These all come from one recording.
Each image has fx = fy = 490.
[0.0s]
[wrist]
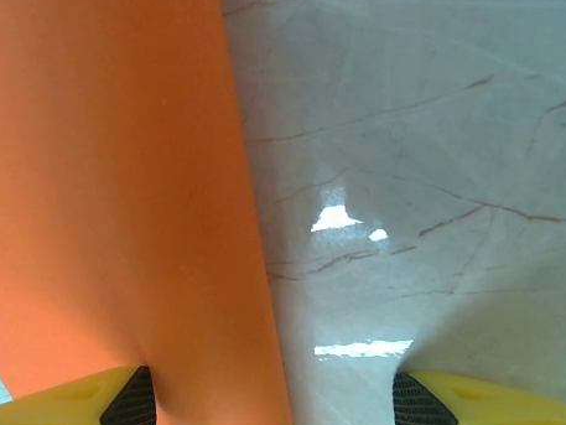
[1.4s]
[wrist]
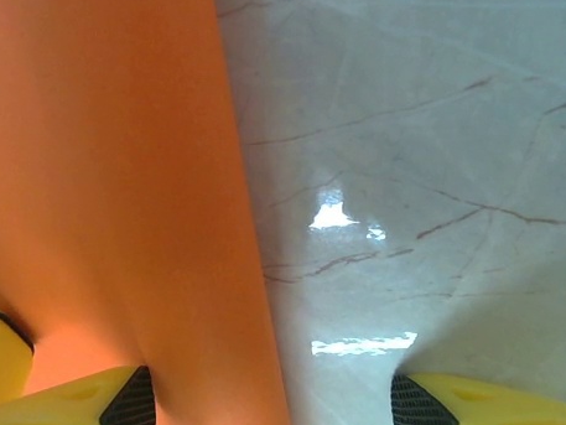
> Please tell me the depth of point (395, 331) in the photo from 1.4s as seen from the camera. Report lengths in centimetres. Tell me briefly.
Close to 8.3 centimeters.
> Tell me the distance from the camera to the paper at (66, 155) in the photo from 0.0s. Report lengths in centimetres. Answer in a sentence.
I'd estimate 7.6 centimeters.
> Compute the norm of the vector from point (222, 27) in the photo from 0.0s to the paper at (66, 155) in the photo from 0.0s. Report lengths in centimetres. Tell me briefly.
Somewhere around 3.4 centimeters.
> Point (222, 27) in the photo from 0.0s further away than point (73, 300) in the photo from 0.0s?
no
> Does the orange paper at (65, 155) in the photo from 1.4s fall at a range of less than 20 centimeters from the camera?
yes
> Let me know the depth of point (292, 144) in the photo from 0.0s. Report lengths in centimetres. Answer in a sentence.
It's about 6.9 centimeters away.
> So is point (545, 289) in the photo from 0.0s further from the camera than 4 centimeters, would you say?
yes
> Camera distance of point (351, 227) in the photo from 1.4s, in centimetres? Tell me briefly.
7.3 centimeters or so.
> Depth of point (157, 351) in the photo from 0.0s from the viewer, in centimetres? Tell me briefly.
Roughly 9.3 centimeters from the viewpoint.
